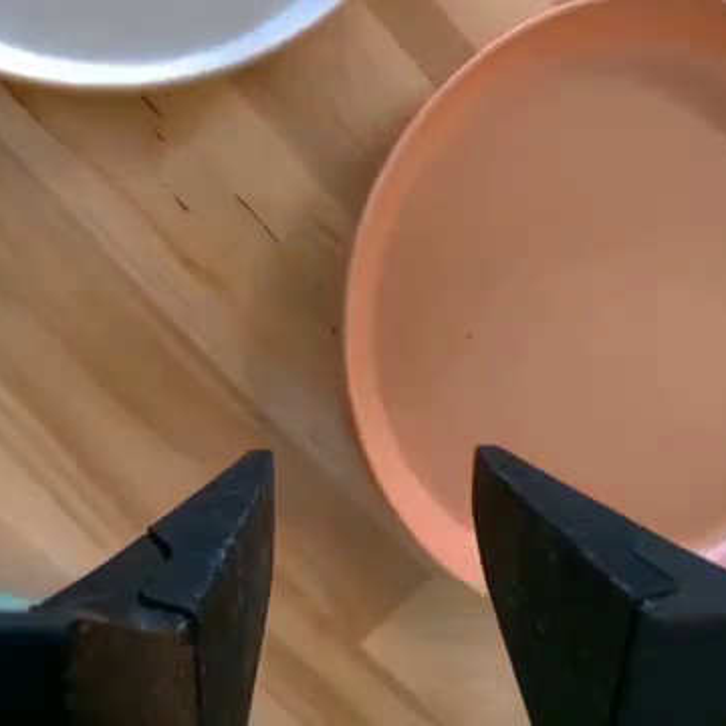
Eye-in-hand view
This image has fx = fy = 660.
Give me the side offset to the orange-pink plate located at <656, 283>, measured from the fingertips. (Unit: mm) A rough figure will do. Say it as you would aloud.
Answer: one hundred millimetres right
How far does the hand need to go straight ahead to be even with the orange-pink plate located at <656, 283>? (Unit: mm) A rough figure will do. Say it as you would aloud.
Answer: one hundred eleven millimetres
